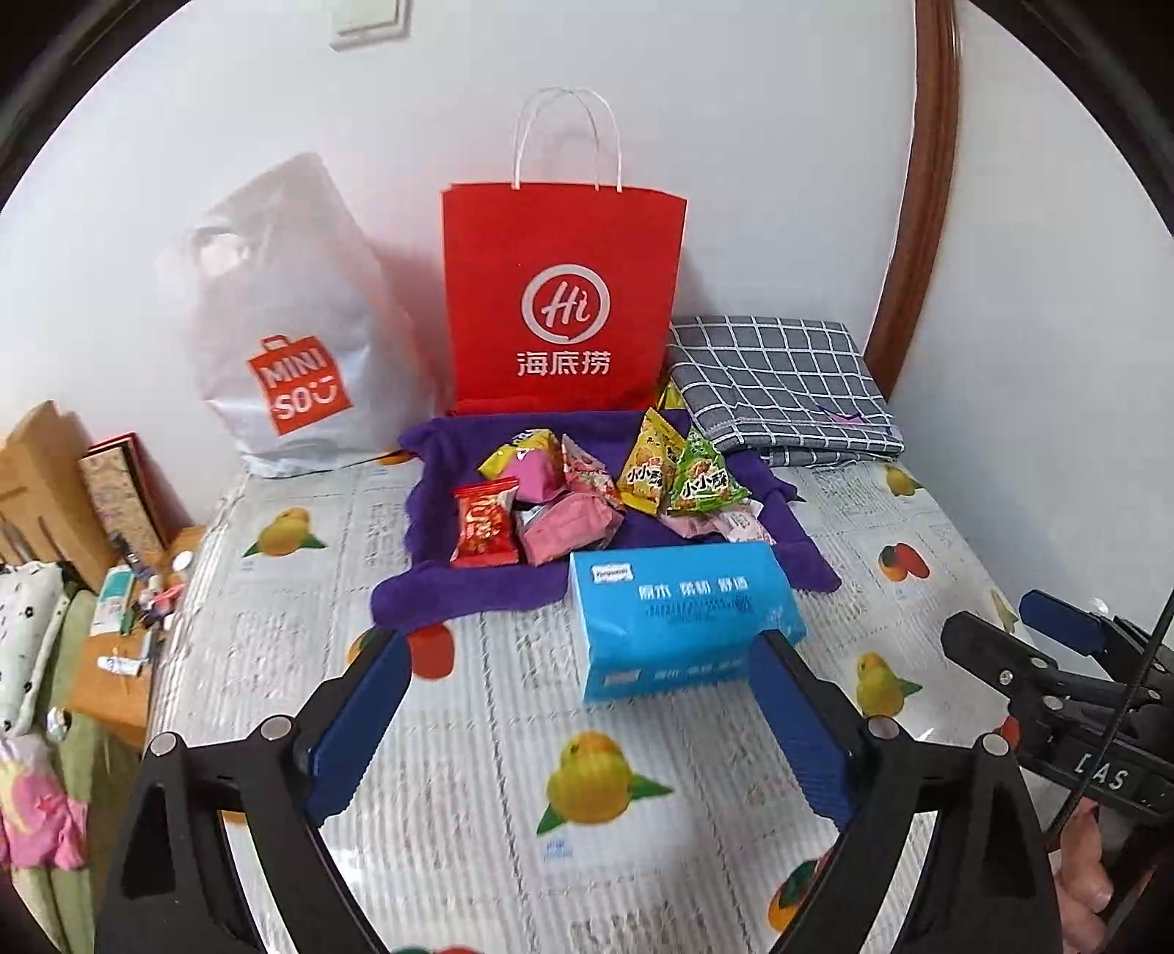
To reach the yellow packet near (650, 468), the purple towel near (434, 591) would have to move horizontally in the image, toward the right.
To place the yellow packet at the white plastic bag near (303, 352), the robot would have to move it horizontally to the left in the image.
For the white plastic bag near (303, 352) to get to the red paper bag near (560, 279), it must be dragged across the image to the right.
The way the red paper bag near (560, 279) must go, vertically in the frame, to land at the purple towel near (434, 591) is down.
In this shot, the vertical image direction of the purple towel near (434, 591) with respect to the white plastic bag near (303, 352) is down.
The yellow packet is the target; the vertical direction the red paper bag near (560, 279) needs to travel in the image is down.
